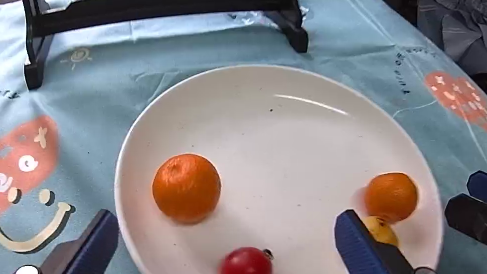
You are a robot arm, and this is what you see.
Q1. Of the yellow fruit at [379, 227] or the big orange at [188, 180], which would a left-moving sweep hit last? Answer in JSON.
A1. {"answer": "the big orange"}

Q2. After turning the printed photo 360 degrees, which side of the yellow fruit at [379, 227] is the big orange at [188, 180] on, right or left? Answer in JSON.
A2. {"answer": "left"}

